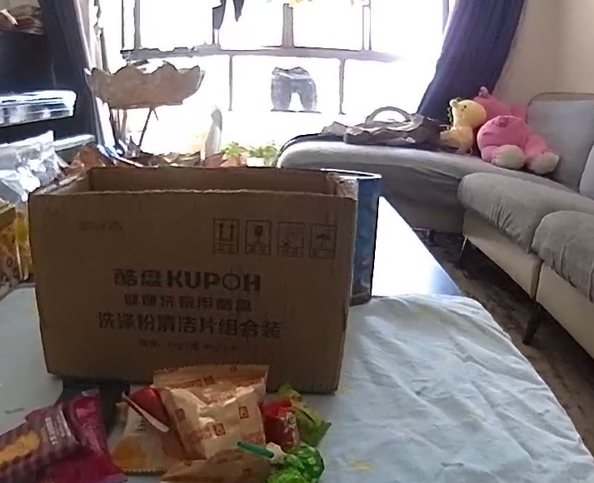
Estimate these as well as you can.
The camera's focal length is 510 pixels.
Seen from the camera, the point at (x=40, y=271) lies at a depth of 34.0 cm.
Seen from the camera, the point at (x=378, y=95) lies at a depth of 418.2 cm.
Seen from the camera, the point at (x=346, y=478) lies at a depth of 28.3 cm.
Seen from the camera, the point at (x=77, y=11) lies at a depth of 250.9 cm.
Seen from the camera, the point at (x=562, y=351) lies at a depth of 137.6 cm.
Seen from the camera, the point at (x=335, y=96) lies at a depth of 426.9 cm.
